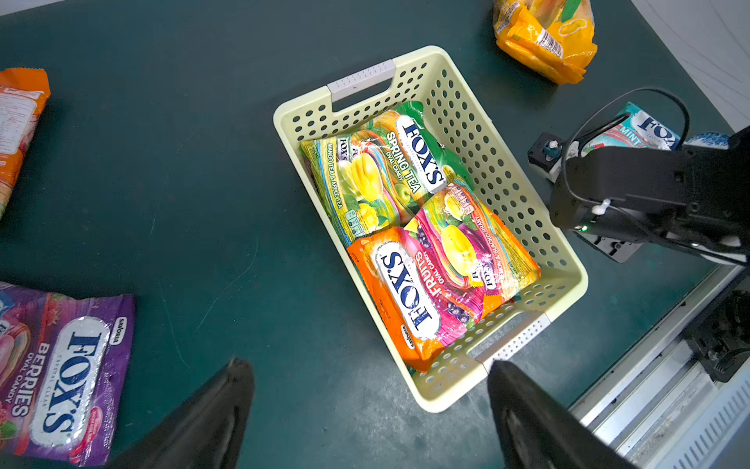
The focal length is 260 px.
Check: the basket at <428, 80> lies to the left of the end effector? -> no
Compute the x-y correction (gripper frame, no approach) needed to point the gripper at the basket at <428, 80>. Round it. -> The alignment correction needed for the basket at <428, 80> in the gripper's own frame is 7 cm to the right and 9 cm up.
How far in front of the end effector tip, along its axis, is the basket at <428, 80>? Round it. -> The approach-axis offset between the TCP and the basket at <428, 80> is 31 cm.
